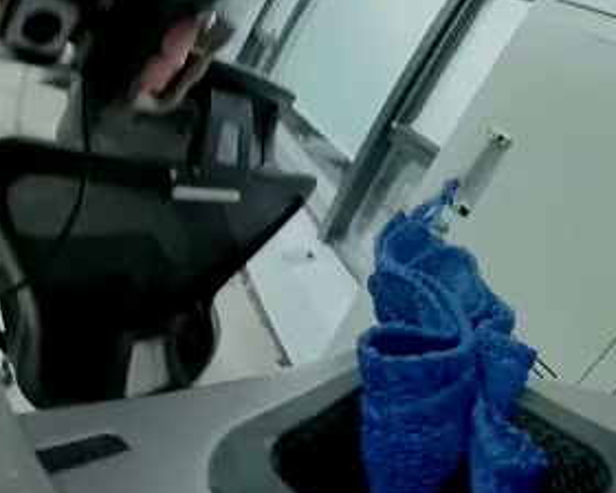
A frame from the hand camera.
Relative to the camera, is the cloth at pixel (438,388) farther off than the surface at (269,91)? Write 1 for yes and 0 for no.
0
